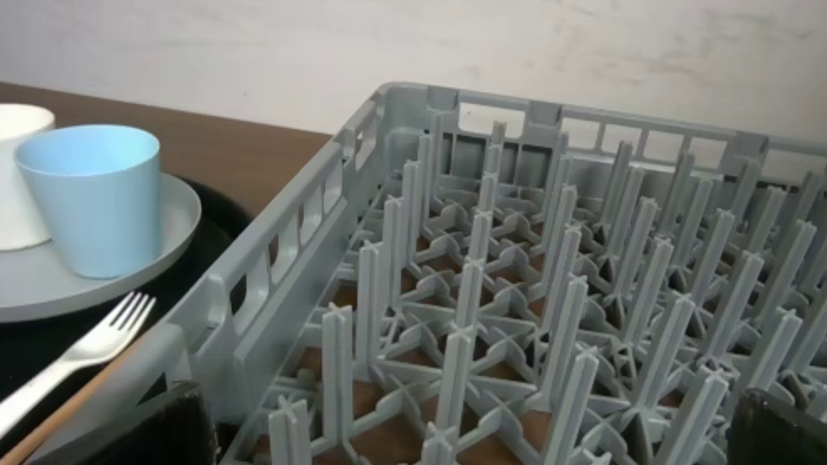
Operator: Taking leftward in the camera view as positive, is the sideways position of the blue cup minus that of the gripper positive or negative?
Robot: positive
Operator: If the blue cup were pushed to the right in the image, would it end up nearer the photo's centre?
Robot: yes
